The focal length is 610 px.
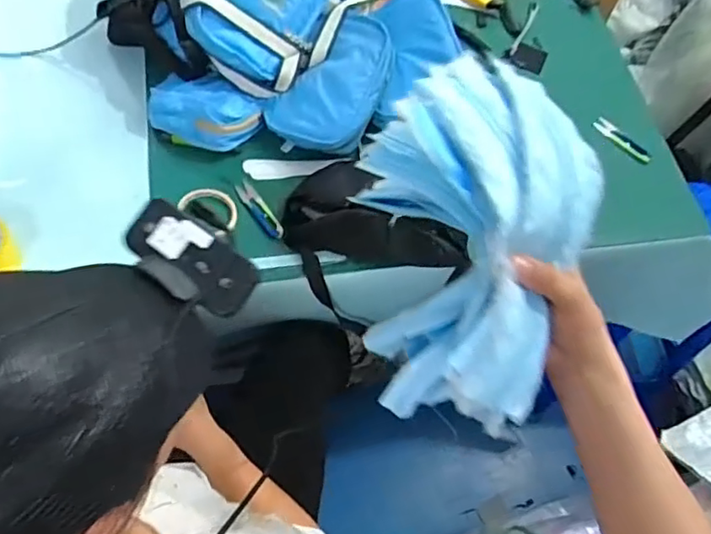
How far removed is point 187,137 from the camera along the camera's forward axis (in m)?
0.95

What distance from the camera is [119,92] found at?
40.54 inches

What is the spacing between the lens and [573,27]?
1113mm

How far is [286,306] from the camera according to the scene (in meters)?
0.91

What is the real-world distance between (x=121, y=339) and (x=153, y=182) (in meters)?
0.64

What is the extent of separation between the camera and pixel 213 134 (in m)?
0.94

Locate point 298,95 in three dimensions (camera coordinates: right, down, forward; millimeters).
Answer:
(-92, -266, 977)

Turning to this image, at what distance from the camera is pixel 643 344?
1441 mm

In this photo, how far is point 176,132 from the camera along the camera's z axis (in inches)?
37.45

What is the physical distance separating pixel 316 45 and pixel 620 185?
0.57m

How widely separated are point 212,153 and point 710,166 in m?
1.30

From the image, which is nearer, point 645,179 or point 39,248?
point 39,248

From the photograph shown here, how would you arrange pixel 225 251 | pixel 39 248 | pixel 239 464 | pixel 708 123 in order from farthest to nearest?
pixel 708 123 > pixel 39 248 > pixel 239 464 > pixel 225 251

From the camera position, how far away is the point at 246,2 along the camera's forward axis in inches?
36.31

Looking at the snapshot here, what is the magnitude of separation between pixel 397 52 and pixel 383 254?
1.041ft

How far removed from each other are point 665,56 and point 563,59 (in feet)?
2.45

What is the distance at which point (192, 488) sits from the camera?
643 millimetres

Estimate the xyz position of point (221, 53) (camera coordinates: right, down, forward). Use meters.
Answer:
(-0.203, -0.317, 0.933)

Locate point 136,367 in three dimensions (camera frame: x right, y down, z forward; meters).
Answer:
(-0.132, 0.061, 0.360)

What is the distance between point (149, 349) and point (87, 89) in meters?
0.81

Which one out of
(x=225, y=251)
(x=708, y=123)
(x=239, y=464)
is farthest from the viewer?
(x=708, y=123)

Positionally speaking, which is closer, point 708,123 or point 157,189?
point 157,189

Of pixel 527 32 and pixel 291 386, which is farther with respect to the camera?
pixel 527 32
